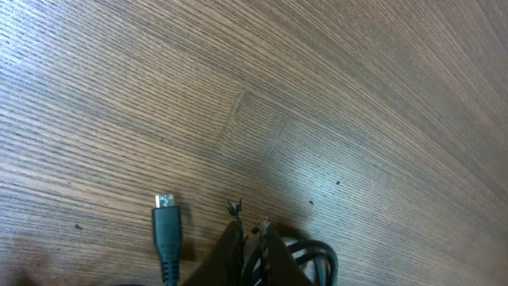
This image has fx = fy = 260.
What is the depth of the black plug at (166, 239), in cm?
14.3
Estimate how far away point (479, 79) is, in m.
0.27
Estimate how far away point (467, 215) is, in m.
0.32
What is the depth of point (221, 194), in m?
0.17
